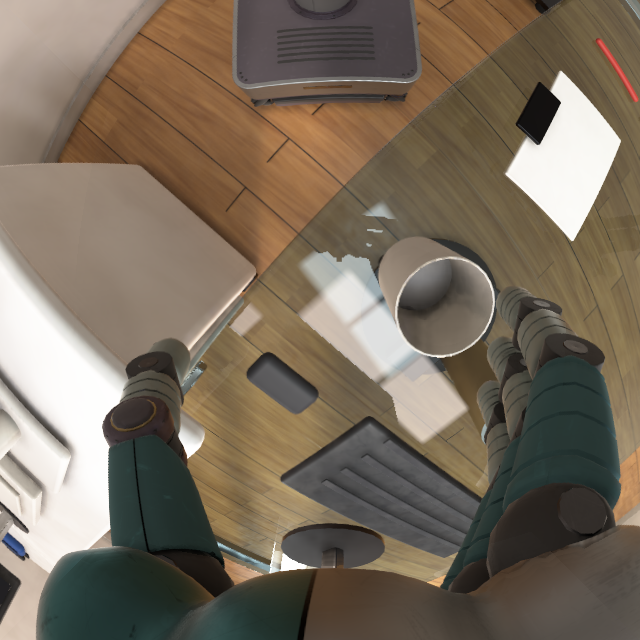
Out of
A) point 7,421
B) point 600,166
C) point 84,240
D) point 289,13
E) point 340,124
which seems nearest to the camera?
point 600,166

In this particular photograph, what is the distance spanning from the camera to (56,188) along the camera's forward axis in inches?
21.07

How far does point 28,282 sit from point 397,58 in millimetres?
966

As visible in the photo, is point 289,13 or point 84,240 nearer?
point 84,240

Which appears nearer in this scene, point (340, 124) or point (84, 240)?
point (84, 240)

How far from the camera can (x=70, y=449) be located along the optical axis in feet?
1.293

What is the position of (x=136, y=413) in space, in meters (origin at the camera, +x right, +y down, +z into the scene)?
(-0.080, 0.041, 0.116)

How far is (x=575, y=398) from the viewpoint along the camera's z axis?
0.066 meters

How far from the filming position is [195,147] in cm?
100.2

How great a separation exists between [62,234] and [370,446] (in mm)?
737

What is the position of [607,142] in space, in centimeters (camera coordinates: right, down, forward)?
(45.3, -28.0, 28.5)

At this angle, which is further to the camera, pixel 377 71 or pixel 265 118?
pixel 265 118

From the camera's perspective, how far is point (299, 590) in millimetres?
32

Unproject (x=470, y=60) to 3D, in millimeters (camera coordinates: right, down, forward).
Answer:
(573, -987, 801)

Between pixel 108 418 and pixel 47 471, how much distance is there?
562mm

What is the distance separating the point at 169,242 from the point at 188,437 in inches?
25.06

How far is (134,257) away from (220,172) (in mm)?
576

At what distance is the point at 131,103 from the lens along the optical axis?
3.007ft

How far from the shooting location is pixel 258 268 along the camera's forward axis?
1.181 metres

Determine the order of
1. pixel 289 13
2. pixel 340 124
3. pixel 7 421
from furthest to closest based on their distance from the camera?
pixel 340 124, pixel 289 13, pixel 7 421

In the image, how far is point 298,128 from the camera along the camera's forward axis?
968 mm

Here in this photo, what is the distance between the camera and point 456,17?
723 millimetres

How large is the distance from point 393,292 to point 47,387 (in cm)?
50.3
